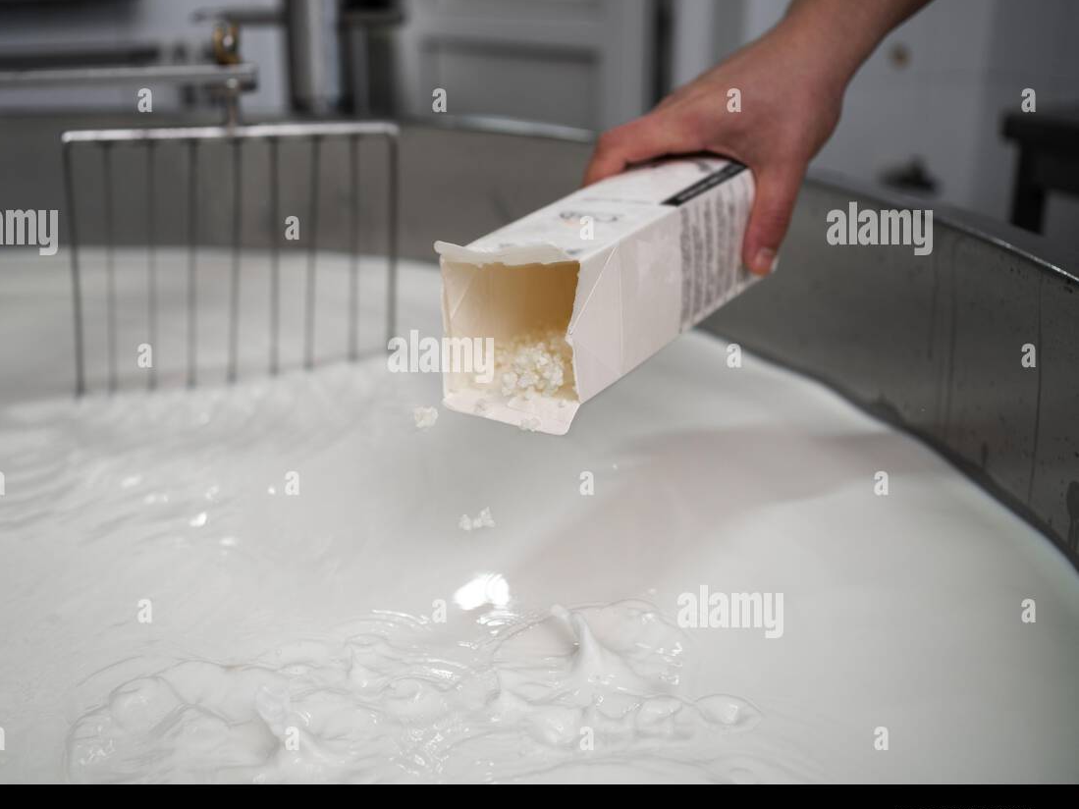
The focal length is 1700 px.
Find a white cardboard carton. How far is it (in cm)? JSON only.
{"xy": [599, 280], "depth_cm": 76.3}
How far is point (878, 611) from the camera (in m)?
0.830
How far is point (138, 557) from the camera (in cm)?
90.0
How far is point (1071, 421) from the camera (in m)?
0.826
